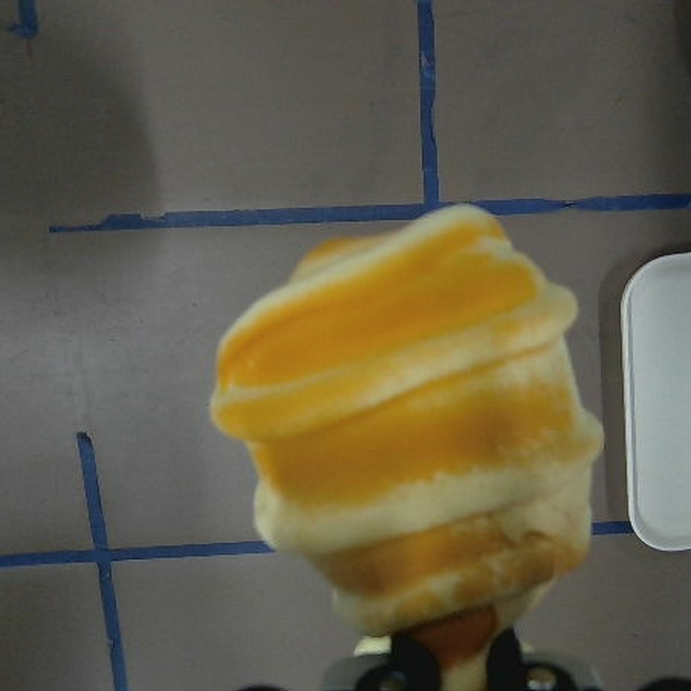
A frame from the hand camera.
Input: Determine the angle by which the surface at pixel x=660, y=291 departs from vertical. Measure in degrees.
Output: 90
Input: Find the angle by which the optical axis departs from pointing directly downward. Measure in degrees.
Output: 12
